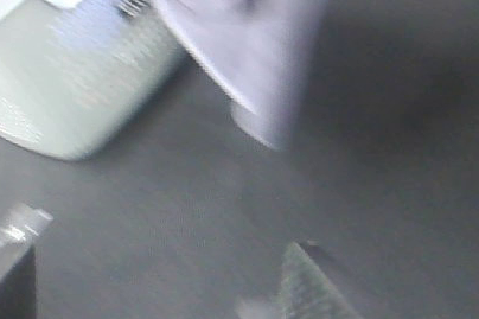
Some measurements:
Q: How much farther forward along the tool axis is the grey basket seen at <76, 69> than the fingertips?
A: ~16.7 inches
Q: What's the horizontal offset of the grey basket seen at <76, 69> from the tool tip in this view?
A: 2.6 inches to the left
